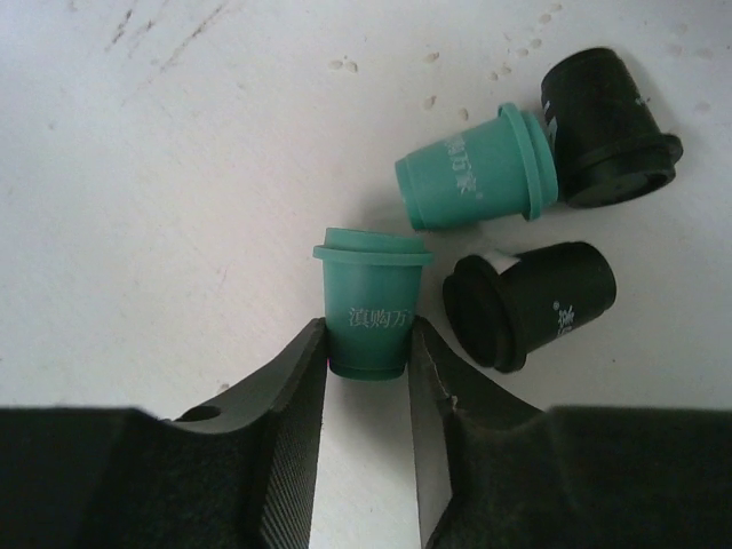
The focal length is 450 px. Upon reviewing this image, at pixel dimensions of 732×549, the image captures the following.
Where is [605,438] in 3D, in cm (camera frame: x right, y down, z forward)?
(1.7, 1.2, 3.2)

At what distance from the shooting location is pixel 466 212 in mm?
128

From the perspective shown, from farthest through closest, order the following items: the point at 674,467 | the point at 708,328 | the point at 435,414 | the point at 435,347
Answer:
the point at 708,328
the point at 435,347
the point at 435,414
the point at 674,467

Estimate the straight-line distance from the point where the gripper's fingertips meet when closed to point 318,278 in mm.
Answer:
21

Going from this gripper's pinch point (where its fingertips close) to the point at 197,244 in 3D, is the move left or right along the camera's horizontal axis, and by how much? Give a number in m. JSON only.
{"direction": "left", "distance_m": 0.054}

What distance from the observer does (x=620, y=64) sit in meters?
0.13

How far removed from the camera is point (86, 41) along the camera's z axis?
0.16 m

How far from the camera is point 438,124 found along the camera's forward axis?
153 millimetres

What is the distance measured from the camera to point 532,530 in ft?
0.14

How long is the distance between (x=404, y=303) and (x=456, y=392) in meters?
0.05

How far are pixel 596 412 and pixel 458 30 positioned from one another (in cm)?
15.4

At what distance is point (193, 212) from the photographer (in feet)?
0.51

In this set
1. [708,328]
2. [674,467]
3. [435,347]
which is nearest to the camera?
[674,467]

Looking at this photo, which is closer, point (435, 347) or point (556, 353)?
point (435, 347)

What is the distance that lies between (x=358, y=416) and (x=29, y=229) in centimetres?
13.5

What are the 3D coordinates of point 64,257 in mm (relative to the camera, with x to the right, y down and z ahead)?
(-108, -7, 158)

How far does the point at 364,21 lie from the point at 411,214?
0.08 meters

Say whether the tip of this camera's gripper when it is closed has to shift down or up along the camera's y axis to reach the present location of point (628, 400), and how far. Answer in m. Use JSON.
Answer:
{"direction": "down", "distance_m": 0.022}

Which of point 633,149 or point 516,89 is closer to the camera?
point 633,149

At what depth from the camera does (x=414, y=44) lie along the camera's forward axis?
155 millimetres

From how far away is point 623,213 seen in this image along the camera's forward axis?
5.79 inches

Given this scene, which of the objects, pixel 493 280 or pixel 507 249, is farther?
pixel 507 249

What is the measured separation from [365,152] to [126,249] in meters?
0.09

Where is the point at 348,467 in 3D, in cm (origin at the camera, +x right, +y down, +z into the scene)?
(-0.7, 6.2, 14.7)

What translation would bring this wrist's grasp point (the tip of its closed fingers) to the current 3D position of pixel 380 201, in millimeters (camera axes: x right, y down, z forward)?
(9, -43, 3)

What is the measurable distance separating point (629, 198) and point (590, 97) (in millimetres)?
35

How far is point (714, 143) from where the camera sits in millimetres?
147
